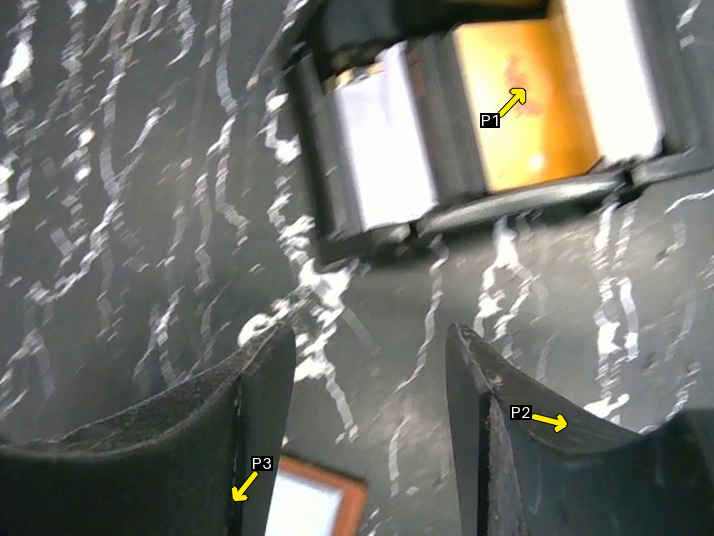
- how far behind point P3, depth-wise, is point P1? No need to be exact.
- 180 mm.
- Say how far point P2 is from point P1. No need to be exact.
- 236 mm.
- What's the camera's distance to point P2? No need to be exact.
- 74 mm.
